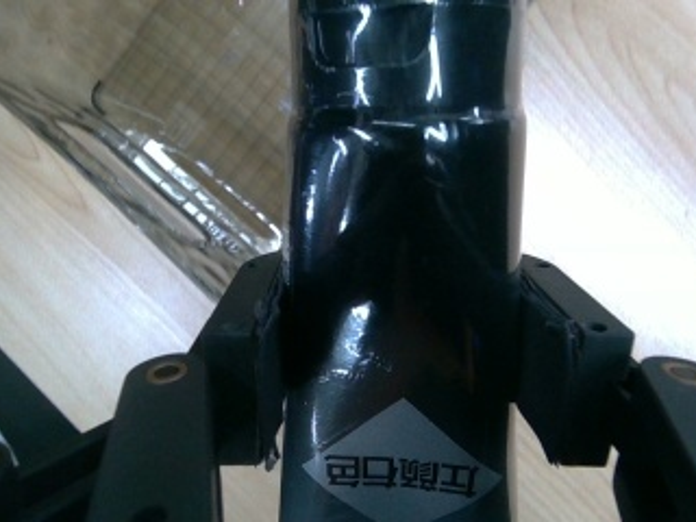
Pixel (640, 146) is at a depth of 209 millimeters.
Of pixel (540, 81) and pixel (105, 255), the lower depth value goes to pixel (540, 81).
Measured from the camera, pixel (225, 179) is 244 millimeters away.
